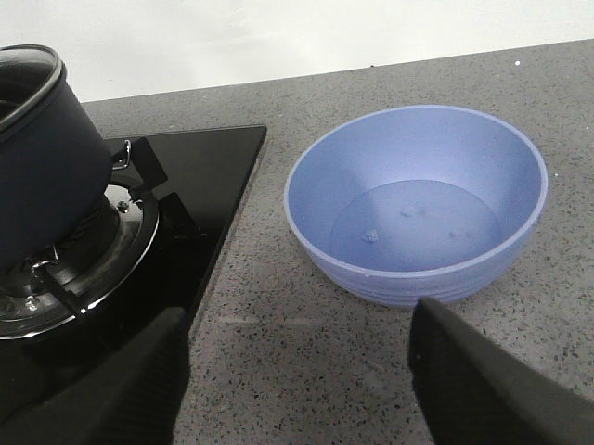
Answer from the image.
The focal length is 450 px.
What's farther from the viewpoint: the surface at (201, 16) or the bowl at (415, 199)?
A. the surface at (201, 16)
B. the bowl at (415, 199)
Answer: A
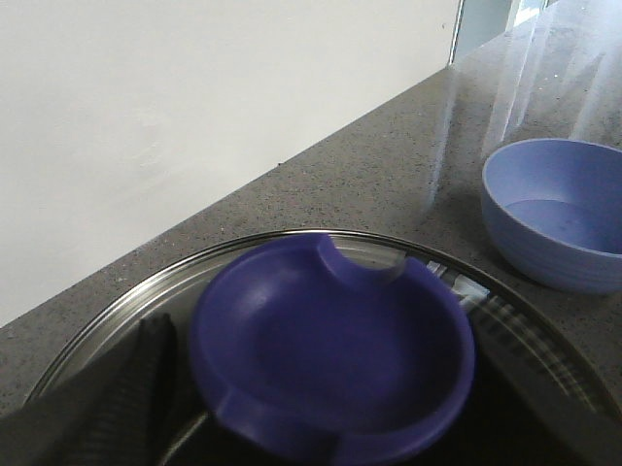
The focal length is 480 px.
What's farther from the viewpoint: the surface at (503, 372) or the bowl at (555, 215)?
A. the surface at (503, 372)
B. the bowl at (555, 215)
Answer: B
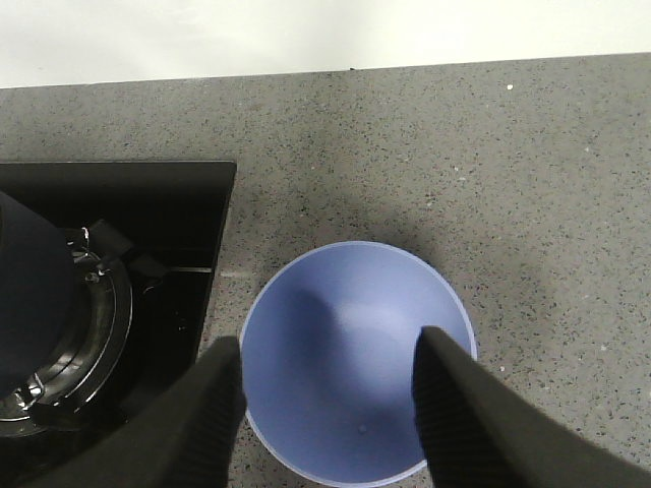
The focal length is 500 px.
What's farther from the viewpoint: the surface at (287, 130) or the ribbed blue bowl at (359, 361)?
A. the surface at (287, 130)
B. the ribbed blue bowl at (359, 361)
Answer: A
